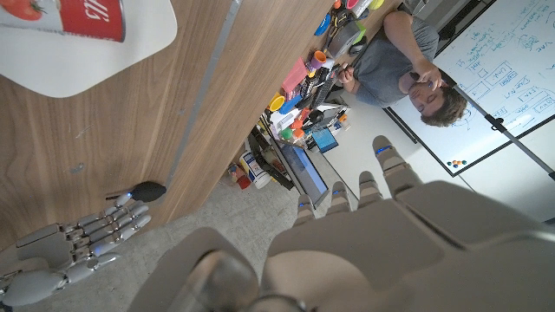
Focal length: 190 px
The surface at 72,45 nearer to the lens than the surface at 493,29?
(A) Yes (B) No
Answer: (A)
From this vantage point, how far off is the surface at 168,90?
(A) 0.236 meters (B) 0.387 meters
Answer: (B)
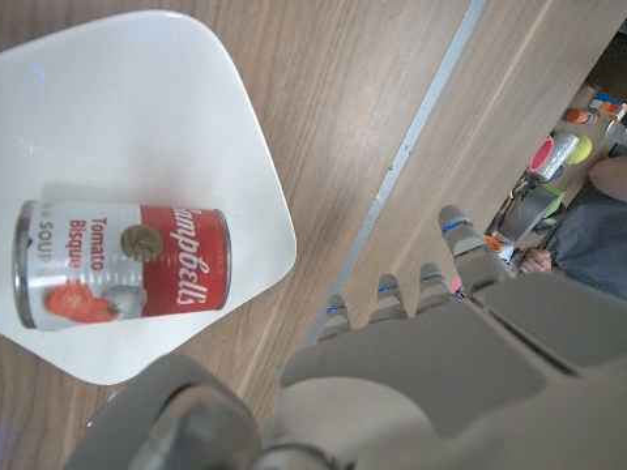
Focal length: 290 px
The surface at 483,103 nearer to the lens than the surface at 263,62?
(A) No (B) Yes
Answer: (A)
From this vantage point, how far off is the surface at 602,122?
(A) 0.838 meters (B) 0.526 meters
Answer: (A)
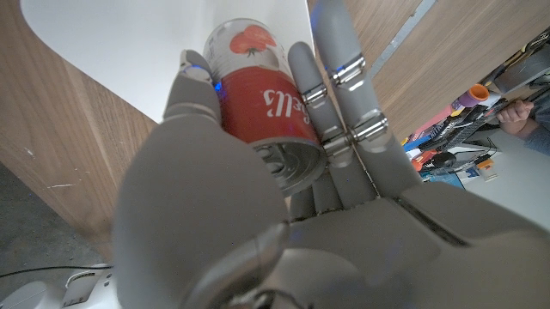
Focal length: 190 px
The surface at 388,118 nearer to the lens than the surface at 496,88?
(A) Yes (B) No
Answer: (A)
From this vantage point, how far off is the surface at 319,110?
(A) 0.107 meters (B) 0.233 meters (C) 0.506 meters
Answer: (A)
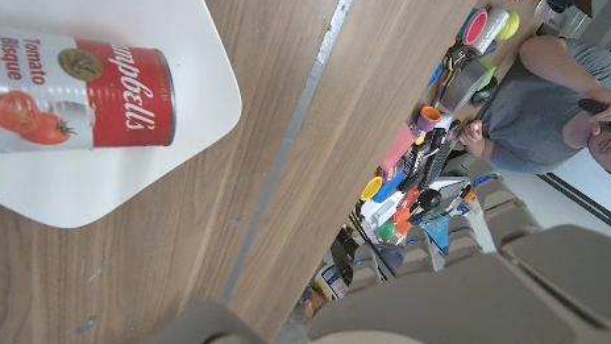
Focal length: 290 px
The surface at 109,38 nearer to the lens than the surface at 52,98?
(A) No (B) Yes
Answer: (A)
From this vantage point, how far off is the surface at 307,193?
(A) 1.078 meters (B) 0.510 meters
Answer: (B)
